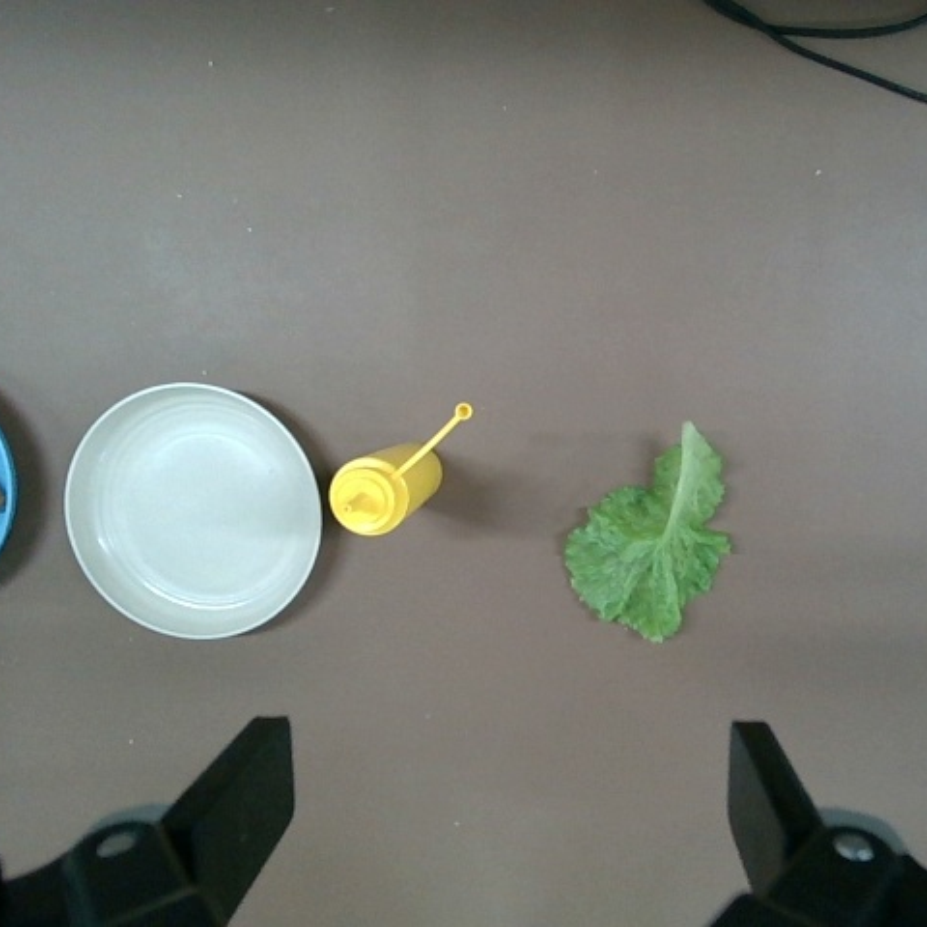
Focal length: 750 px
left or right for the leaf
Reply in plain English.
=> Relative to the end effector, the leaf falls on the right.
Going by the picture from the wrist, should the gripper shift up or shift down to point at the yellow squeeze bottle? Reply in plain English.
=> For the fingers to point right at the yellow squeeze bottle, the wrist-cam view says move up.
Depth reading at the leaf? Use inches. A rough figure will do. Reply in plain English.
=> The distance from the camera to the leaf is 22 inches.
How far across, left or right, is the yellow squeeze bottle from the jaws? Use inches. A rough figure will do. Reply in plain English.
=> The off-center distance of the yellow squeeze bottle from the gripper centerline is 4 inches to the left.
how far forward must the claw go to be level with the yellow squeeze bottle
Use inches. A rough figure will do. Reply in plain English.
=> Along the gripper's pointing direction, the yellow squeeze bottle lies ahead of the fingertips by 11 inches.
